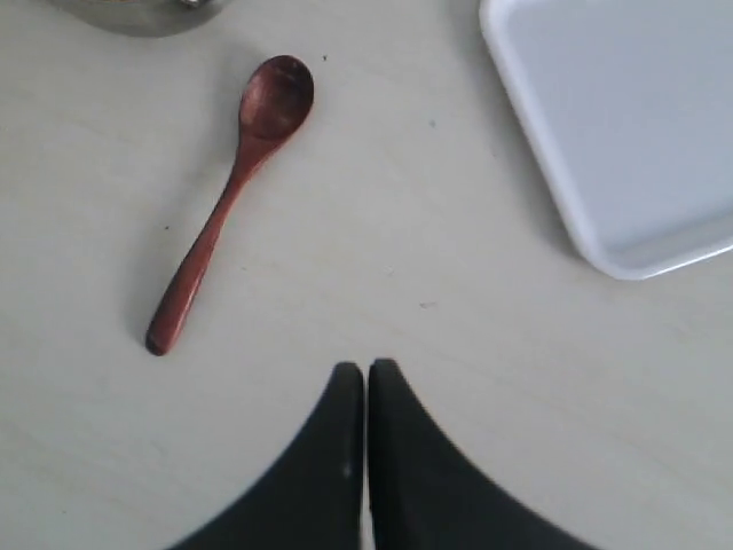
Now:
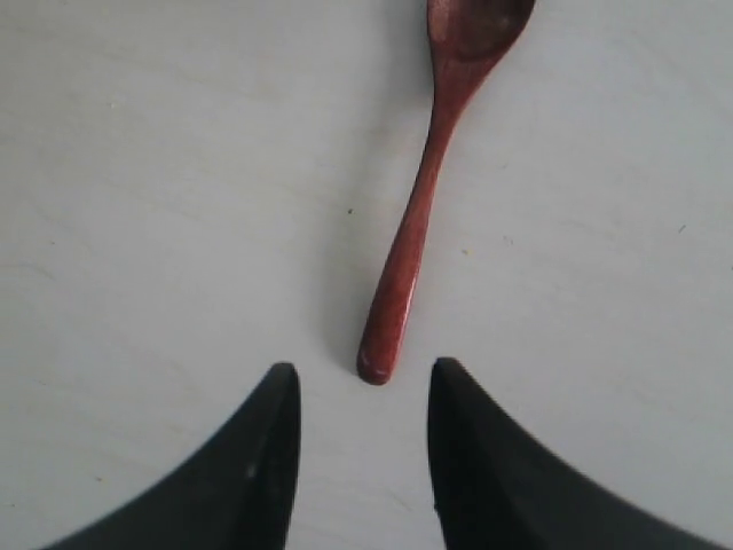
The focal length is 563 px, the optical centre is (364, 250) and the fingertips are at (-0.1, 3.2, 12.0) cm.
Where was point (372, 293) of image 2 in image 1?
[166, 287]
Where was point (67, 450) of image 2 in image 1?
out of view
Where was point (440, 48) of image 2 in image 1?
[245, 128]
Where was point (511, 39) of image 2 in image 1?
[292, 131]
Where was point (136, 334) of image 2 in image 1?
out of view
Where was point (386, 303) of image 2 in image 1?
[174, 293]
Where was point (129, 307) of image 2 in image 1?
out of view
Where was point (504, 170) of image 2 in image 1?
[280, 216]
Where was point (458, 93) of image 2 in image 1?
[253, 159]
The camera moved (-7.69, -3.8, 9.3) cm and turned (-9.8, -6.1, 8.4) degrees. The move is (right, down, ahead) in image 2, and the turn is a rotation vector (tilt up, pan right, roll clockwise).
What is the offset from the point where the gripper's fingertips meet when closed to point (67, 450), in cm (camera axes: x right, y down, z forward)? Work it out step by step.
Match in image 1: out of view, so can't triangulate
Depth ≈ 23.6 cm
Right of the camera ≈ -12.3 cm
Down from the camera ≈ 8.3 cm
From the fingertips = (right, down, depth) - fingertips = (-12.3, 8.3, 23.6) - (-0.1, 3.2, 12.0) = (-12.2, 5.1, 11.6) cm
Would the fingertips close on that exact spot? no
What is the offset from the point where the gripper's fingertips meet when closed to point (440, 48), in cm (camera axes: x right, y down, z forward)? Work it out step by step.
Match in image 1: (245, 128)
Lens distortion: small
With the camera's turn undone = (245, 128) rotated by (9.8, 6.1, -8.4) degrees = (278, 41)
Parallax in x = 278 - 440 = -162 px
Pixels from centre = 278 - 364 = -86 px
Depth = (focal length * move right - pixels from centre * move ahead) / parallax = (563 * (-7.69) - (-86) * 9.3) / (-162) = (-4329.47 - (-799.8)) / (-162) = -3529.67 / (-162) = 21.8 cm
Right of the camera = (x - centre x) * depth / focal length = (440 - 364) * 21.8 / 563 = 2.9 cm
Down from the camera = (y - centre y) * depth / focal length = (48 - 250) * 21.8 / 563 = -7.8 cm
From the fingertips = (right, down, depth) - fingertips = (2.9, -7.8, 21.8) - (-0.1, 3.2, 12.0) = (3.0, -11.0, 9.8) cm
Would the fingertips close on that exact spot? no
